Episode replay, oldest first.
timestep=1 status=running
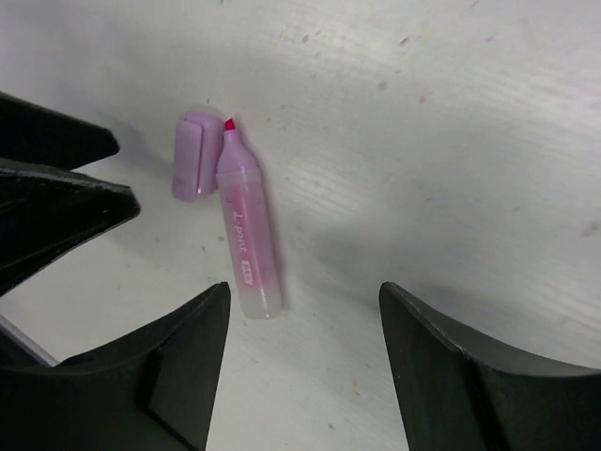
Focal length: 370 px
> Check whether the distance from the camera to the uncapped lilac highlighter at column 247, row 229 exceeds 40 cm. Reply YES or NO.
NO
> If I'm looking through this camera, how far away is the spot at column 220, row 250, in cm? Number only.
20.9
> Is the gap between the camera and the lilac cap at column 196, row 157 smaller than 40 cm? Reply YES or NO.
YES
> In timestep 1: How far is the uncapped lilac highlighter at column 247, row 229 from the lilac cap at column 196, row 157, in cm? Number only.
4.4
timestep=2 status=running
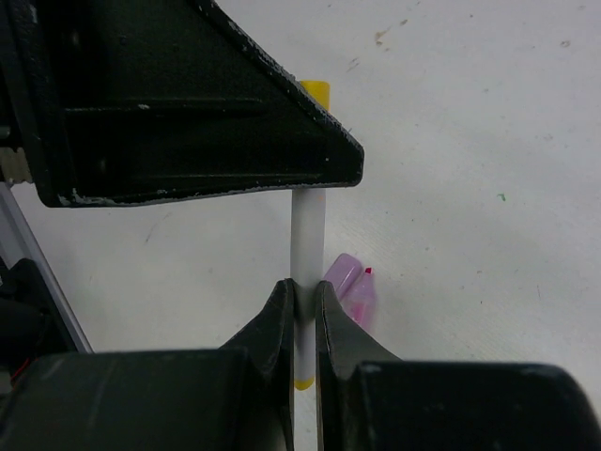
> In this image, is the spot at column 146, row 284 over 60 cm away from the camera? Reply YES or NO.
NO
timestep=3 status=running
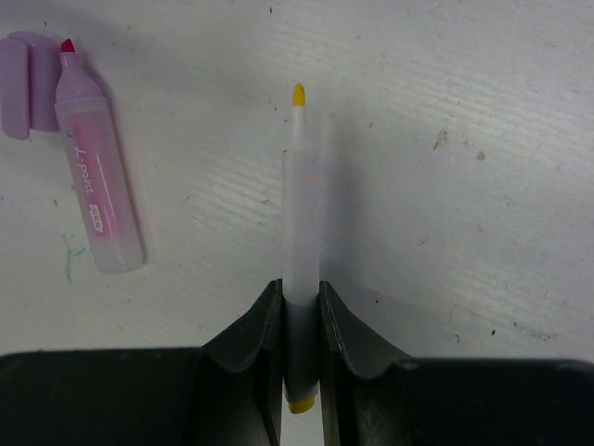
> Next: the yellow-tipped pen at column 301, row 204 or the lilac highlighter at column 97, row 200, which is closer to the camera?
yellow-tipped pen
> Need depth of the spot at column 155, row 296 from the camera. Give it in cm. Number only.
18.0
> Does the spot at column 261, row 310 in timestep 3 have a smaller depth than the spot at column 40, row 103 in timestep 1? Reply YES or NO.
YES
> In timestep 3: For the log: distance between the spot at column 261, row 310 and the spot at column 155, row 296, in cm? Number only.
9.6
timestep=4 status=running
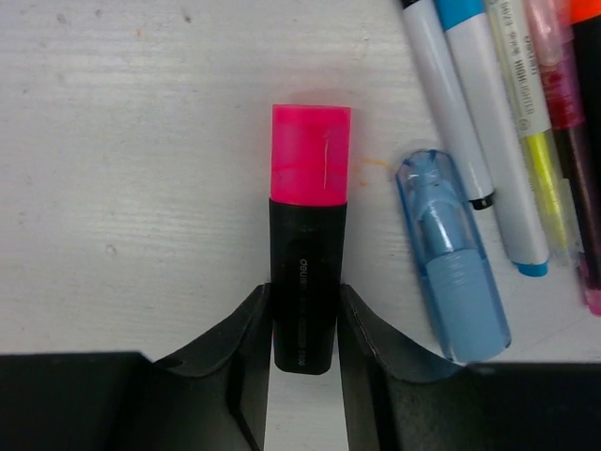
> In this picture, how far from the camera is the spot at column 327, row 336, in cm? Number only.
14.3
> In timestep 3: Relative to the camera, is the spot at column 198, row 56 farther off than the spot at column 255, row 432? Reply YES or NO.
YES
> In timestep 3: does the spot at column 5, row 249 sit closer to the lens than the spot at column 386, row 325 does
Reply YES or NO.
NO
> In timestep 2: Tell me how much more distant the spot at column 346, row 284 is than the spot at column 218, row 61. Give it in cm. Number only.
21.4
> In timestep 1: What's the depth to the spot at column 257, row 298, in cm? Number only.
19.1
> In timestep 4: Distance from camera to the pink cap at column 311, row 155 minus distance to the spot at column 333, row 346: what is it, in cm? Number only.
-3.6
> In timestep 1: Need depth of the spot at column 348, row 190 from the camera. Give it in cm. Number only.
17.0
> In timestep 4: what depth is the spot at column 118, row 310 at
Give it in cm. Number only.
16.0
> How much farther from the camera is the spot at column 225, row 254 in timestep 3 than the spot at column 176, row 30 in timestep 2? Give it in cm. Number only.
7.5
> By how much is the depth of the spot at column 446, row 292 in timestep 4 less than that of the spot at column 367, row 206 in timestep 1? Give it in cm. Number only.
3.2
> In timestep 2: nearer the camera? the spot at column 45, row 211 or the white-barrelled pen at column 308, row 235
white-barrelled pen at column 308, row 235
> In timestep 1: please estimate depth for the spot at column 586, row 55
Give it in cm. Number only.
12.4
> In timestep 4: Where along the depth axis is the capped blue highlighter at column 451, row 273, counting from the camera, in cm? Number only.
13.3
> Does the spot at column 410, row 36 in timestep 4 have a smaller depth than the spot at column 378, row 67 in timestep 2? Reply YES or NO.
YES
